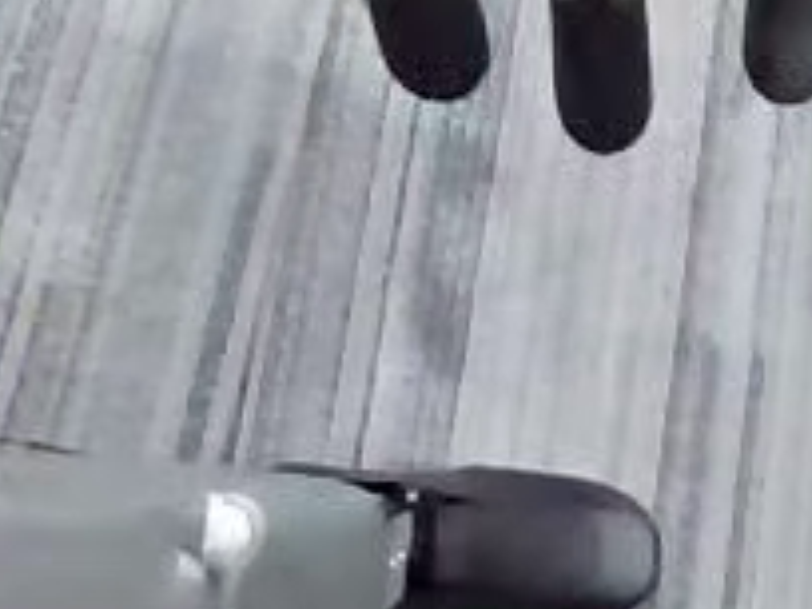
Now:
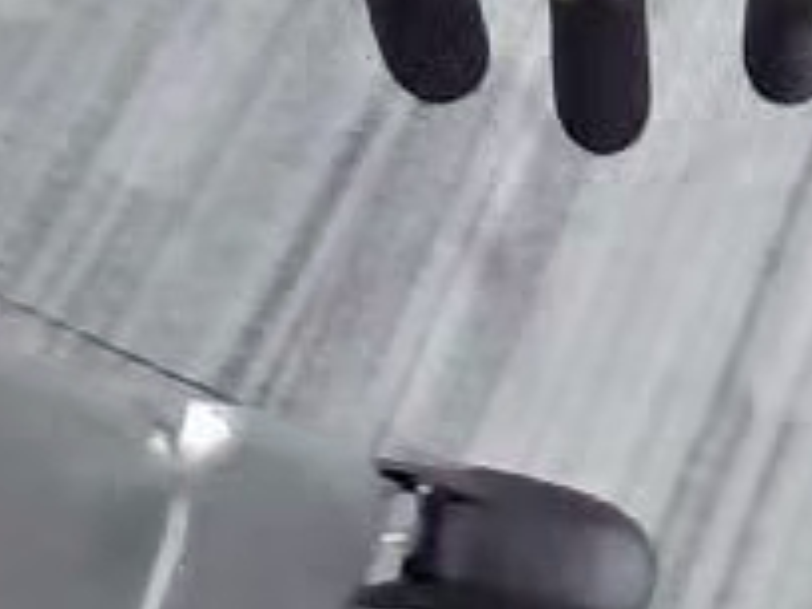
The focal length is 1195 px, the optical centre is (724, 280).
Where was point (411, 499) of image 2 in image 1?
[406, 514]
